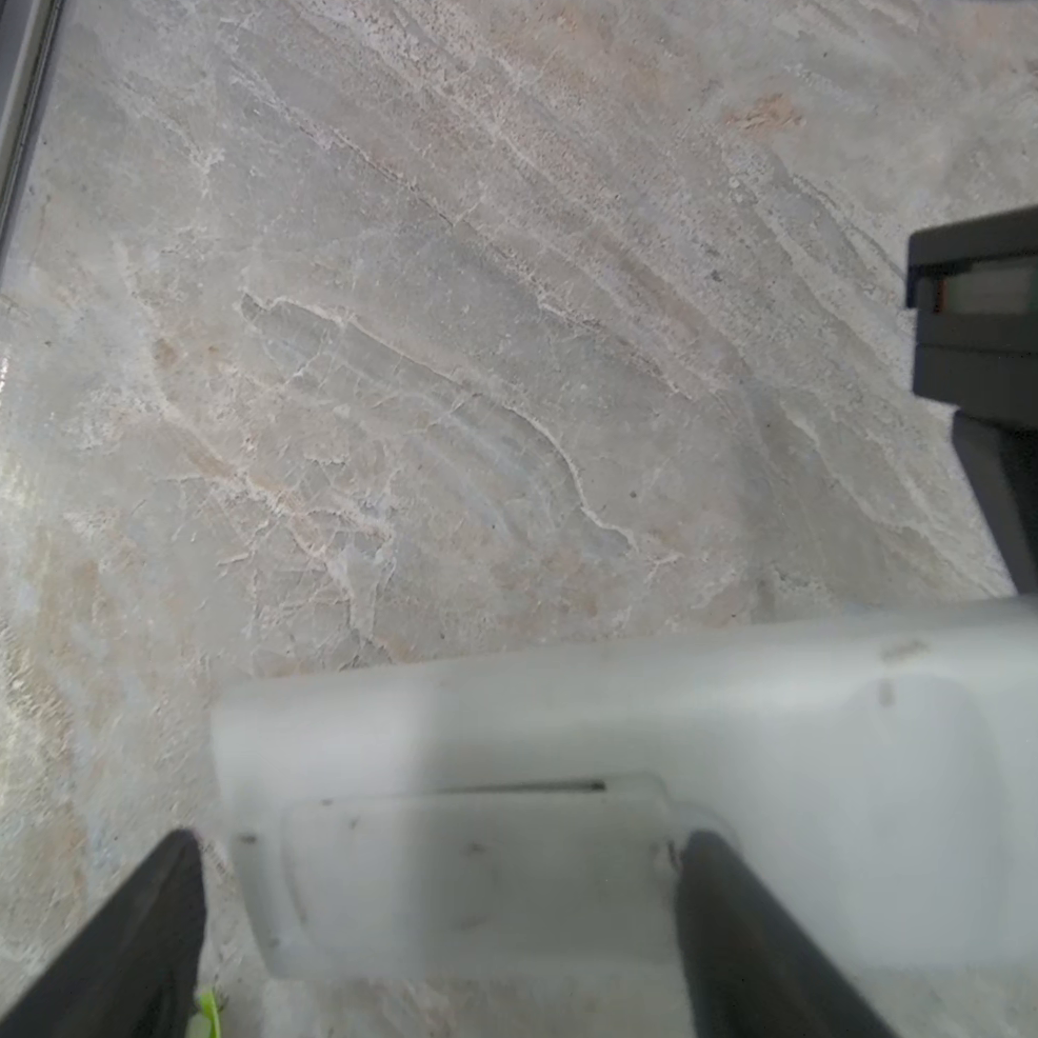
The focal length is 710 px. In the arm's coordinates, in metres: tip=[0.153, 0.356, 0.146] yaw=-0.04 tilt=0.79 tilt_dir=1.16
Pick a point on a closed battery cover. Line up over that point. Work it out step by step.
Closed battery cover: pixel (467, 875)
Where the gripper would land: (402, 849)
Error right in the image ~ 0.009 m
Error up in the image ~ -0.003 m
Image right, in the arm's axes = (cos(yaw), sin(yaw)) = (cos(-0.04), sin(-0.04)) = (0.999, -0.040)
Image up, in the arm's axes = (-sin(yaw), cos(yaw)) = (0.040, 0.999)
Move = error right * image right + error up * image up = 0.009 * (0.999, -0.040) + (-0.003) * (0.040, 0.999) = (0.009, -0.003) m
Goal = tip + move = (0.153, 0.356) + (0.009, -0.003) = (0.162, 0.353) m
Distance to move = sqrt(0.009**2 + (-0.003)**2) = 0.009 m
Lined up already (within 0.02 m)? 0.009 < 0.02, so yes
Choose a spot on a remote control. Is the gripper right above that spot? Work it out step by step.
Remote control: pixel (685, 743)
Where the gripper would land: (402, 849)
Error right in the image ~ 0.034 m
Error up in the image ~ 0.014 m
Image right, in the arm's axes = (cos(yaw), sin(yaw)) = (cos(-0.04), sin(-0.04)) = (0.999, -0.040)
Image up, in the arm's axes = (-sin(yaw), cos(yaw)) = (0.040, 0.999)
Move = error right * image right + error up * image up = 0.034 * (0.999, -0.040) + 0.014 * (0.040, 0.999) = (0.035, 0.013) m
Goal = tip + move = (0.153, 0.356) + (0.035, 0.013) = (0.188, 0.369) m
Distance to move = sqrt(0.035**2 + 0.013**2) = 0.037 m
Lined up (within 0.02 m)? 0.037 >= 0.02, so no
